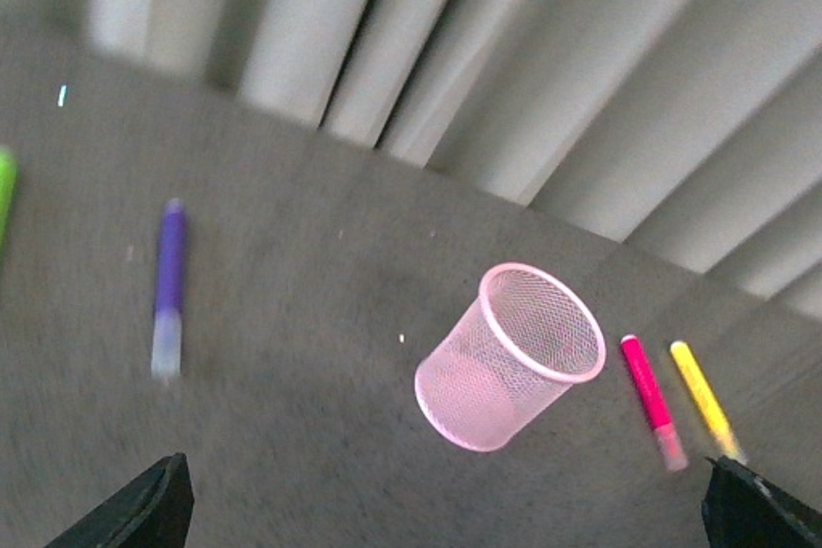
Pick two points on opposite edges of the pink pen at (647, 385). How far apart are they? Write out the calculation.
Real span ≈ 13.4 cm
Endpoints: (628, 335), (679, 470)
Span in the image = √((679 - 628)² + (470 - 335)²) = 144 px
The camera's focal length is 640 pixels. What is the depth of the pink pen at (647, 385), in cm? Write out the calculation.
Distance = focal length × real span / span in the image = 640 × 13.4 / 144 = 59.6 cm
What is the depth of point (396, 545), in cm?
36.3
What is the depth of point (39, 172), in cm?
40.1
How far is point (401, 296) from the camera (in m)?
0.50
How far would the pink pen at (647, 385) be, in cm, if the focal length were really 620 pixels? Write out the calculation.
Distance = focal length × real span / span in the image = 620 × 13.4 / 144 = 57.7 cm
